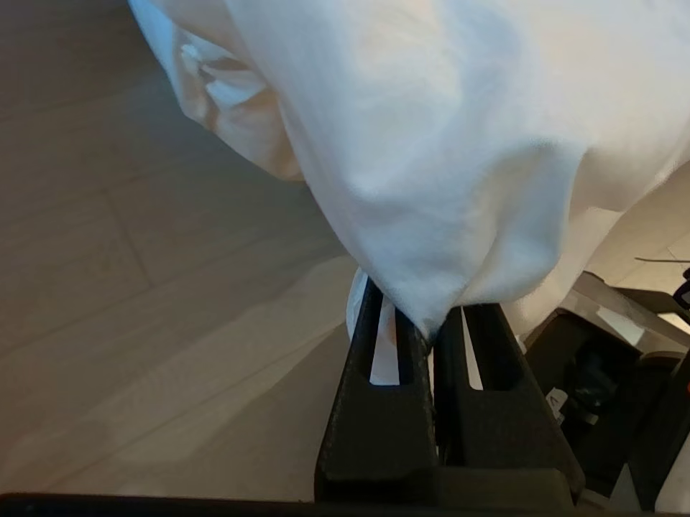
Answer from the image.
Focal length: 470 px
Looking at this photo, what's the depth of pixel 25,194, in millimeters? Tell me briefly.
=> Measured from the camera, pixel 25,194 is 792 millimeters away.
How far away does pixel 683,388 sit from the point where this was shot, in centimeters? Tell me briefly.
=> Seen from the camera, pixel 683,388 lies at a depth of 33.0 centimeters.
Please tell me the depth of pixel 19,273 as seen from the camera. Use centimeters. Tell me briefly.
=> Relative to the camera, pixel 19,273 sits at a depth of 73.7 centimeters.
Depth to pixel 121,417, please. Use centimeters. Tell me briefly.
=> In this image, the depth of pixel 121,417 is roughly 67.5 centimeters.
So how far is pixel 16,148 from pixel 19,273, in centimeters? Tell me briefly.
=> The straight-line distance between pixel 16,148 and pixel 19,273 is 23.4 centimeters.
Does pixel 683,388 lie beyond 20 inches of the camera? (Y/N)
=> N
